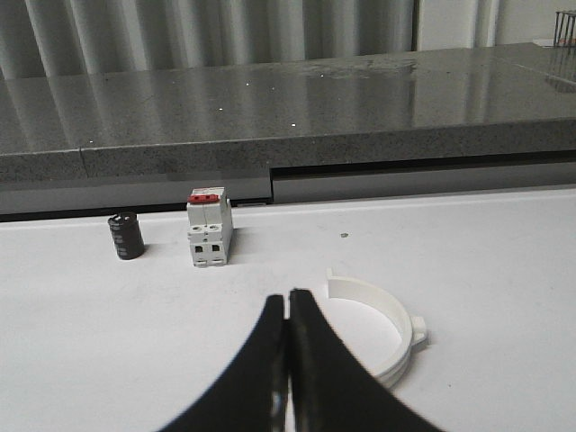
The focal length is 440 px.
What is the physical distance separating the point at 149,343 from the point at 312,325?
1.045 feet

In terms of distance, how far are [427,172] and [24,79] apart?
95.5 centimetres

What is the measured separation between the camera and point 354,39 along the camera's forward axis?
1.03 meters

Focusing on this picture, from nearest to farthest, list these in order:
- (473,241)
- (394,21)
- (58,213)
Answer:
(473,241)
(58,213)
(394,21)

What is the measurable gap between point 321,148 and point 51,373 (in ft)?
1.17

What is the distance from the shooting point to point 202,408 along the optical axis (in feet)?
0.22

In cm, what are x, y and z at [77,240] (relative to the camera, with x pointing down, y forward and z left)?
(4.3, 54.4, 25.3)

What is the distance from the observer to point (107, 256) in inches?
19.93

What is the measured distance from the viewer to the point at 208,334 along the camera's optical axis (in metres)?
0.38

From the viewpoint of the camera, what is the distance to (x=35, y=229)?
57.7 cm

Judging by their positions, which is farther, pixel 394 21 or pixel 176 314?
pixel 394 21

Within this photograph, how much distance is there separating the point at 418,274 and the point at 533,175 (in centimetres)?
25.8

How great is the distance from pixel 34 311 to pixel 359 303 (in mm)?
306

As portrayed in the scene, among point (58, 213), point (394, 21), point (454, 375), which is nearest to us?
point (454, 375)

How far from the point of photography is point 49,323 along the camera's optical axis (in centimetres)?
40.8

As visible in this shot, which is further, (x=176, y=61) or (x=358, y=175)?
(x=176, y=61)

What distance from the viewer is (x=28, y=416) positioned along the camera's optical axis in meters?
0.32

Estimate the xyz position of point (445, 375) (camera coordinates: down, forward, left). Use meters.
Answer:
(0.122, 0.322, -0.116)

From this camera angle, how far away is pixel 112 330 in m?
0.39

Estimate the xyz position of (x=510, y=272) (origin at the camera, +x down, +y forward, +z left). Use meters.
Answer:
(0.063, 0.424, -0.214)

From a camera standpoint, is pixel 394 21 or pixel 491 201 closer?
pixel 491 201

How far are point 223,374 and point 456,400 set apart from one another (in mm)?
278

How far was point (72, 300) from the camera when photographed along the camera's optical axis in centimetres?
43.6
